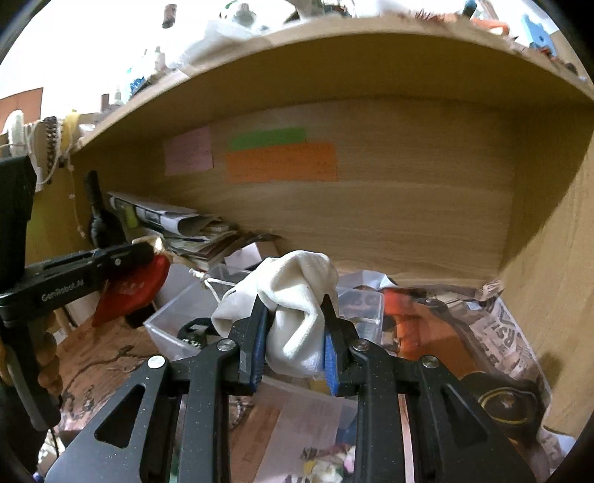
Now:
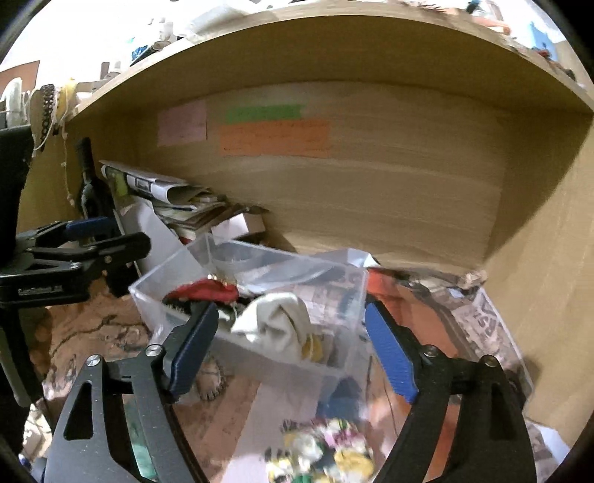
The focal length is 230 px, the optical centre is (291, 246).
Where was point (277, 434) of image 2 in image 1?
[297, 462]
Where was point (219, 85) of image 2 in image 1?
[221, 113]
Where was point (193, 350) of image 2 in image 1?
on the gripper
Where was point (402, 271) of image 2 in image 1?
[418, 288]
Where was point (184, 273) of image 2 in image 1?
[200, 304]
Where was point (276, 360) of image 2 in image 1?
[294, 394]
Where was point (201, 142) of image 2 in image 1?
[208, 170]
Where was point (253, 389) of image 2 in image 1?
[272, 418]
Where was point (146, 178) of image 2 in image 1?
[155, 210]
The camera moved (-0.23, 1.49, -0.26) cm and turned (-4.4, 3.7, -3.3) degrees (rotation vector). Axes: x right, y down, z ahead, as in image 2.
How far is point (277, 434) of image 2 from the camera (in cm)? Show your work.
Match in image 1: (297, 462)
Lens distortion: too large to triangulate
Estimated depth ≈ 16.0 cm
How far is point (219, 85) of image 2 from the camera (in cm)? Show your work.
Match in image 1: (221, 113)
Lens distortion: too large to triangulate
Estimated depth ≈ 29.3 cm
